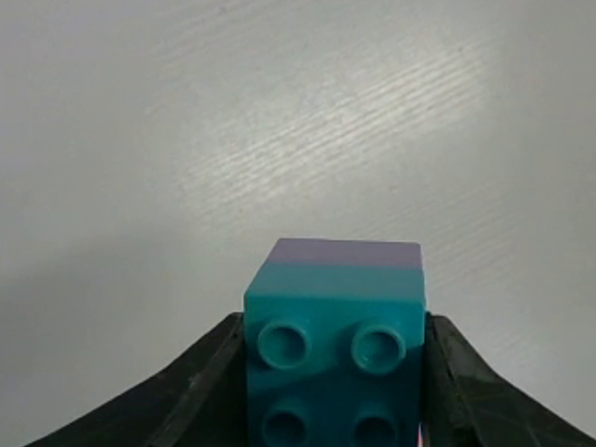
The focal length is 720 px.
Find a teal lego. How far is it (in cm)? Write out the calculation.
Pixel: (334, 331)
Edges: (247, 346), (421, 353)
Apparent span = sqrt((421 - 247)**2 + (353 - 346)**2) = 174 px
Actual span ~ 3.0 cm
Distance = focal length * actual span / apparent span = 720 * 3.0 / 174 = 12.4 cm
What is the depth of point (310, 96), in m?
0.392
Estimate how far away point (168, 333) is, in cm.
37.6
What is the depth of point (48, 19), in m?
0.347
